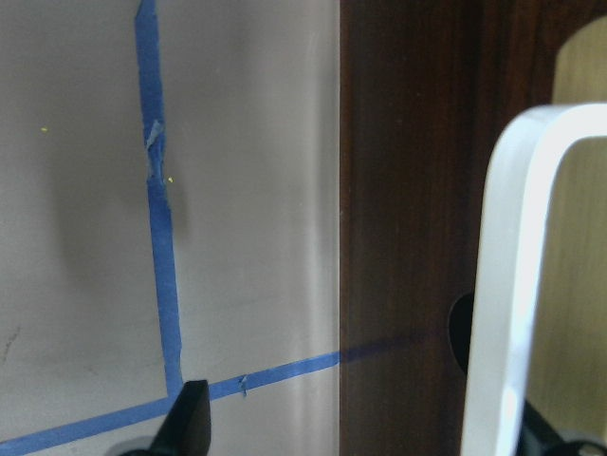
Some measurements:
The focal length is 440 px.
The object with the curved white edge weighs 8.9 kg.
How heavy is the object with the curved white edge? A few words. It weighs 8.9 kg
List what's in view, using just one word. Tape
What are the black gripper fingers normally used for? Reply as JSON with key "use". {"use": "gripping objects"}
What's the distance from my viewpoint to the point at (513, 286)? around 11.2 centimetres
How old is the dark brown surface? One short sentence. I can't tell the dark brown surface's age from the photo.
